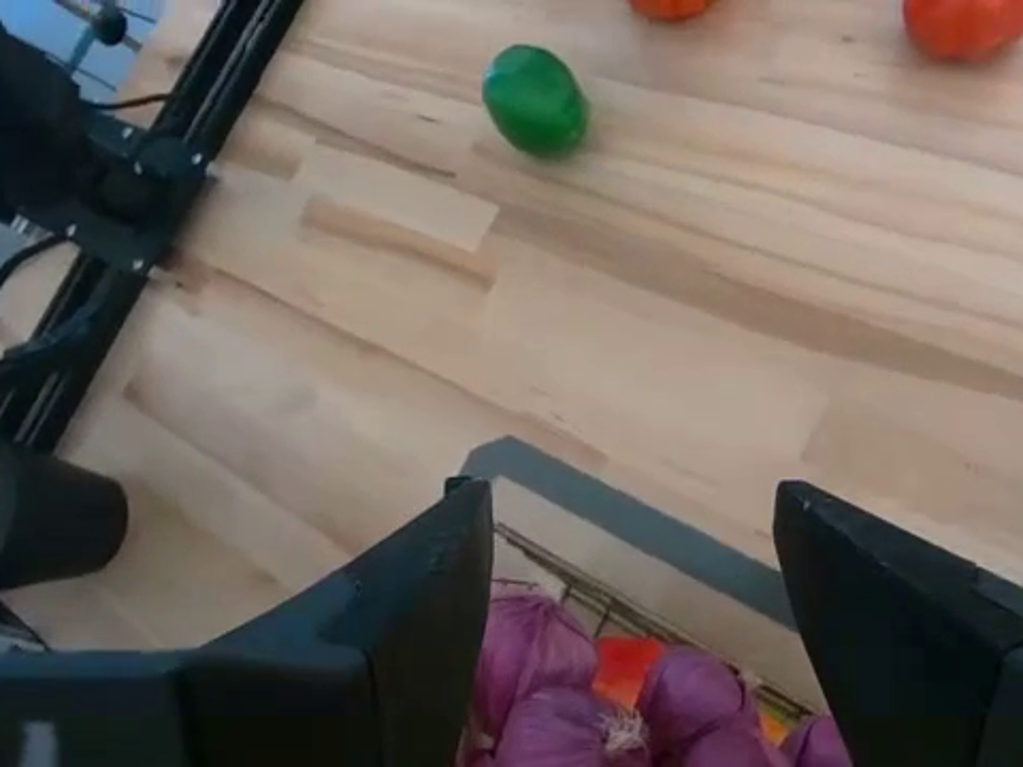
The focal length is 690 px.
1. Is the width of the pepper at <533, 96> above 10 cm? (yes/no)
No
